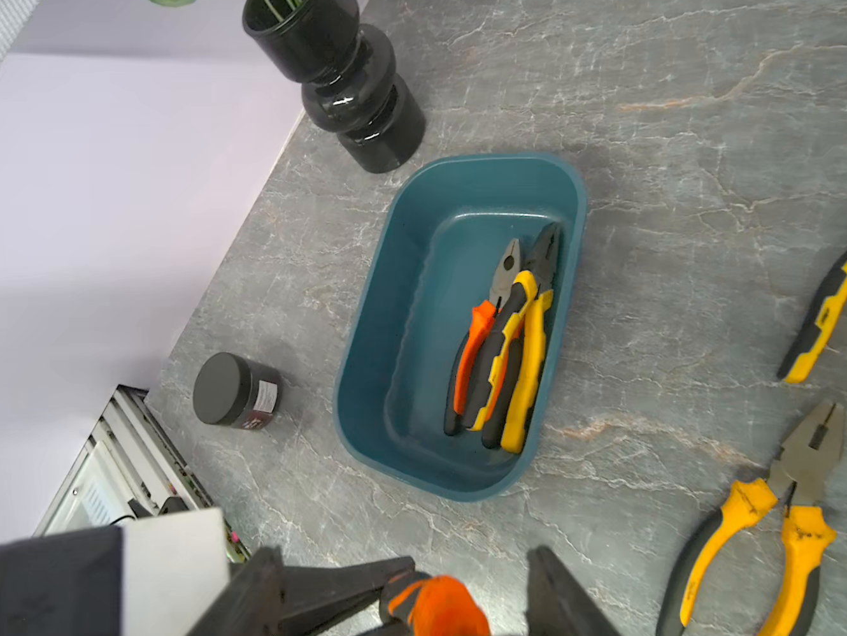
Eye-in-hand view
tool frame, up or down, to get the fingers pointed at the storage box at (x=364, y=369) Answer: down
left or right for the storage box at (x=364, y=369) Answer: left
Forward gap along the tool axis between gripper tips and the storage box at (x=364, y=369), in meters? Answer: around 0.248 m
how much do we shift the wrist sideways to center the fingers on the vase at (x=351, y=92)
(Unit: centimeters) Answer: 4.6 cm left
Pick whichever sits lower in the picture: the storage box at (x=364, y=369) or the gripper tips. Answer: the gripper tips
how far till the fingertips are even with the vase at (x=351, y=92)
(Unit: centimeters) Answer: around 38.2 cm
